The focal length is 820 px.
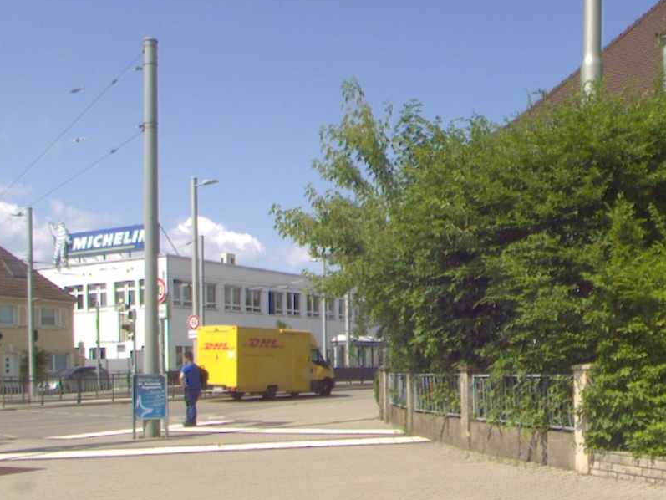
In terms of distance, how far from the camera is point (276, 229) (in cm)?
1660

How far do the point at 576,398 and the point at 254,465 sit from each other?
15.2 feet

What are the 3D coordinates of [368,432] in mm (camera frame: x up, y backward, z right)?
(-3458, -16028, 717)

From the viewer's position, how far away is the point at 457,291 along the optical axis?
11646 mm

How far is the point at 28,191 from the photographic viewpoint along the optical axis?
14960 millimetres

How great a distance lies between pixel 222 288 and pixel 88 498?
63842mm

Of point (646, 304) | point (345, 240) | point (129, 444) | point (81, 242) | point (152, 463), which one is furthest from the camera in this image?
point (81, 242)

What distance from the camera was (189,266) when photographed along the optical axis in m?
69.4

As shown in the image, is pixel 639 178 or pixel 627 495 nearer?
pixel 627 495

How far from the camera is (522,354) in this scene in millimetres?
11211

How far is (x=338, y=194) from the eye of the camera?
1629cm

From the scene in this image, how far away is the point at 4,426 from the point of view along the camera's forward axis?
20.8 meters

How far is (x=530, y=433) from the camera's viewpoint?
9952 millimetres

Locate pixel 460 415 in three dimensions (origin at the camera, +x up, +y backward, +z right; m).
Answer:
(-2.50, -12.68, 2.01)

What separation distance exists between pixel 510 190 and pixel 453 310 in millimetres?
2395

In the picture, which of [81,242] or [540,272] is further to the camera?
[81,242]

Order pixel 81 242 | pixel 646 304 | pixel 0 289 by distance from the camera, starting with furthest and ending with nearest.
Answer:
pixel 81 242, pixel 0 289, pixel 646 304

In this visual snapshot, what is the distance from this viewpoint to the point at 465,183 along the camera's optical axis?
430 inches

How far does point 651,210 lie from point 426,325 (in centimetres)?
512

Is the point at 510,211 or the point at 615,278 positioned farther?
the point at 510,211

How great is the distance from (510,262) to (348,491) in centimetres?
359

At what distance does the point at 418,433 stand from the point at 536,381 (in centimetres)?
475

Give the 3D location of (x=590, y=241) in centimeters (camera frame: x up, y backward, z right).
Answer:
(12, -945, 303)
